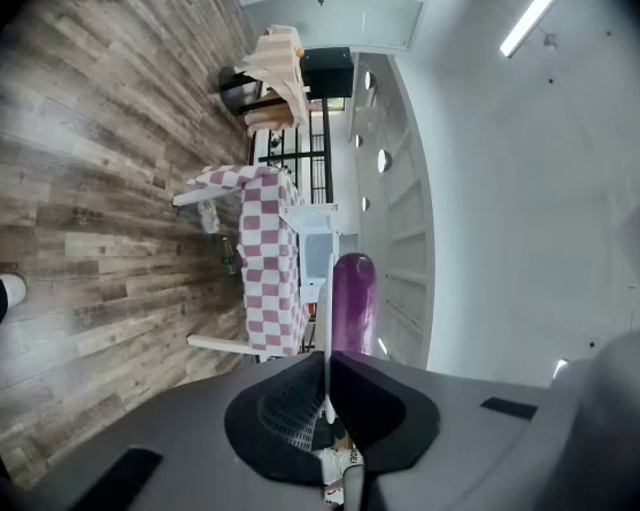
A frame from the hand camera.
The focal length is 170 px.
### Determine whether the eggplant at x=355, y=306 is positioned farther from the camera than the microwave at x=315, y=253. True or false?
False.

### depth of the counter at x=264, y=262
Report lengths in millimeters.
I'd say 819 millimeters.

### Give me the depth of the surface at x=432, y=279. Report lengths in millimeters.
About 1815 millimeters.

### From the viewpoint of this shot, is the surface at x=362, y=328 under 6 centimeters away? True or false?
False.

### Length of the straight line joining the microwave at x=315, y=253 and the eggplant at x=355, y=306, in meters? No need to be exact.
I'd say 0.95 meters.

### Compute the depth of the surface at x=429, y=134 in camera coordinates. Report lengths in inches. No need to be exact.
Estimated at 71 inches.

